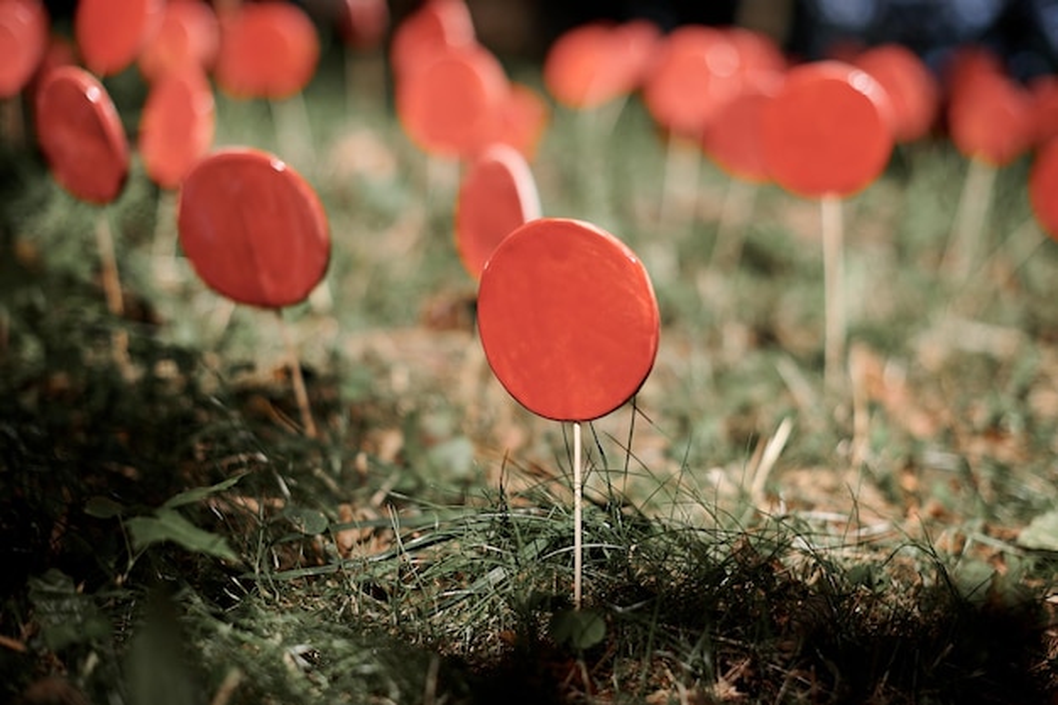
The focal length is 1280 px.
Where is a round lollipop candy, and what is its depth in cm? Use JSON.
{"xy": [567, 330], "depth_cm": 56.2}
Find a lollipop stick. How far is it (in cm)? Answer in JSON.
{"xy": [834, 286], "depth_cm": 86.1}
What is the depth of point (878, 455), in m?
0.765
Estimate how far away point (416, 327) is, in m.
0.951
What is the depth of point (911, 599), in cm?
62.1
